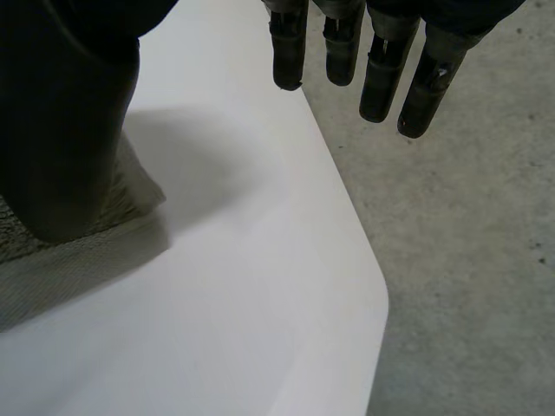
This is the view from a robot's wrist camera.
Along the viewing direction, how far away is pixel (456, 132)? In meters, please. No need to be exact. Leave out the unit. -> 0.44
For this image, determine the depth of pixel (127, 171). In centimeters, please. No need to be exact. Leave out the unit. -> 20
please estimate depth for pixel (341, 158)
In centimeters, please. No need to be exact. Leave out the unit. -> 51
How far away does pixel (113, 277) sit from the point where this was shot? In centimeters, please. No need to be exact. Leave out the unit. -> 17
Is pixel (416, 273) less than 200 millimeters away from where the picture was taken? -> no
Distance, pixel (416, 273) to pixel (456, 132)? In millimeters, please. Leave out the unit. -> 216
